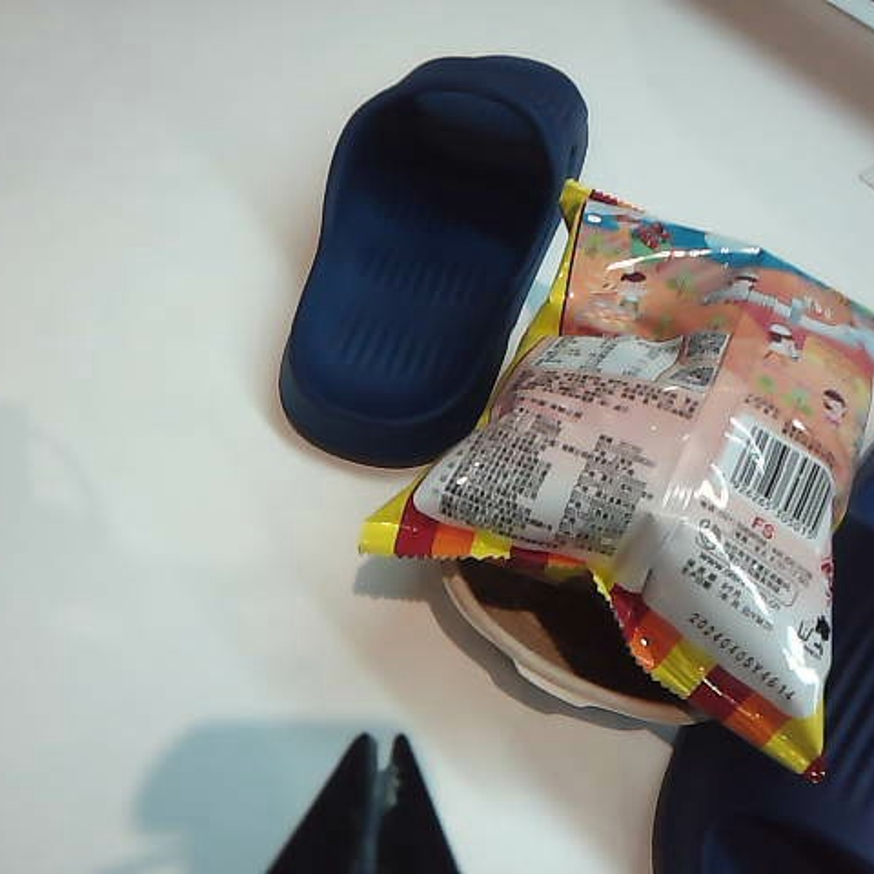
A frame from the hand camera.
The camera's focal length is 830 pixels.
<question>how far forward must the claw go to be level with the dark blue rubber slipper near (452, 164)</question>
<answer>About 36.3 centimetres.</answer>
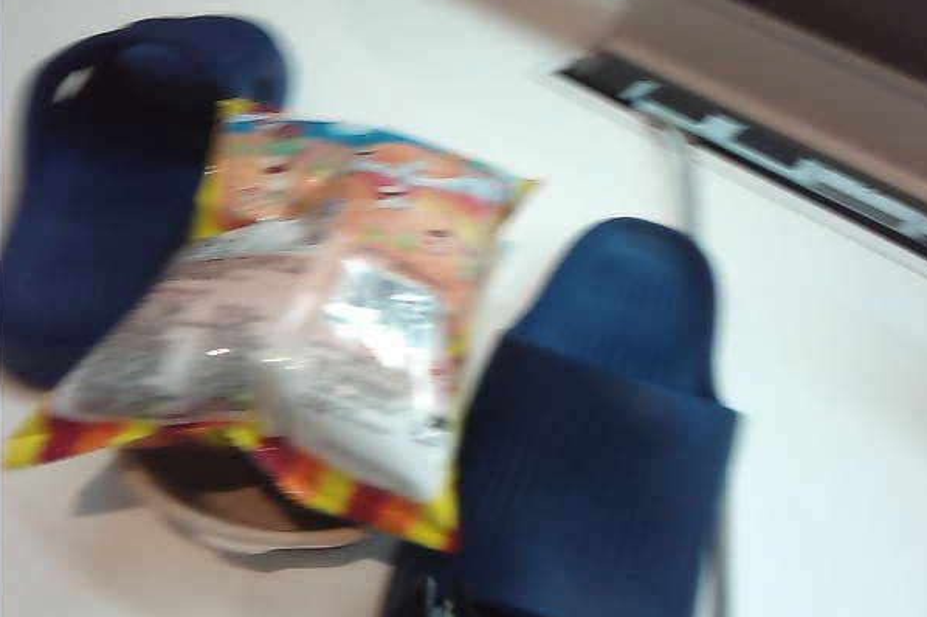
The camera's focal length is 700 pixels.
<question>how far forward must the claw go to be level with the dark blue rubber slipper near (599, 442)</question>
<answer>About 12.1 centimetres.</answer>
